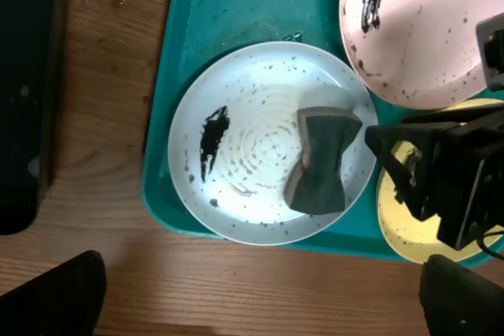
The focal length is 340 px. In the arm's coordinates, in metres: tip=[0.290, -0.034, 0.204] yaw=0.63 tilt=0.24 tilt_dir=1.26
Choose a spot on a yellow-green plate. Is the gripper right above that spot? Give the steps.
Yellow-green plate: pixel (398, 217)
Spot straight below the gripper: (215, 116)
Offset right in the image ≈ 0.191 m
Offset up in the image ≈ -0.118 m
Image right, in the arm's axes = (cos(yaw), sin(yaw)) = (cos(0.63), sin(0.63)) = (0.808, 0.589)
Image up, in the arm's axes = (-sin(yaw), cos(yaw)) = (-0.589, 0.808)
Move = offset right * image right + offset up * image up = 0.191 * (0.808, 0.589) + (-0.118) * (-0.589, 0.808) = (0.224, 0.017) m
Target = tip + move = (0.290, -0.034) + (0.224, 0.017) = (0.514, -0.017) m
Distance to move = sqrt(0.224^2 + 0.017^2) = 0.225 m
Lined up (within 0.02 m)? 0.225 >= 0.02, so no
